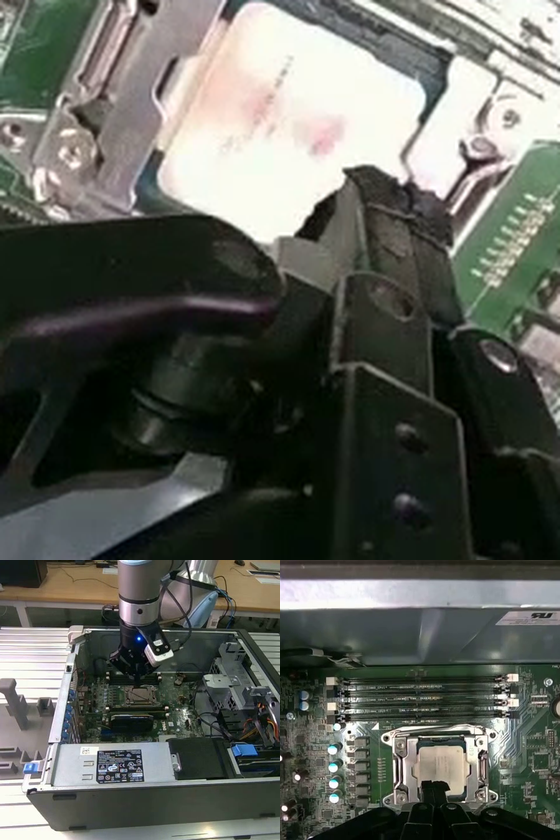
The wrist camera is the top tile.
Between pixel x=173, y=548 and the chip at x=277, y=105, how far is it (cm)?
I get 12.1 centimetres.
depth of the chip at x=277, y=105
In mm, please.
Depth: 186 millimetres.
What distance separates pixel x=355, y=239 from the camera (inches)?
Looks like 5.5 inches.
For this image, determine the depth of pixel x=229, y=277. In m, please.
The camera is 0.108 metres from pixel x=229, y=277.
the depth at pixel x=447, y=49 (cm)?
Looks like 18.4 centimetres.
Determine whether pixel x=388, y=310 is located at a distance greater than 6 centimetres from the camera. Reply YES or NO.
YES
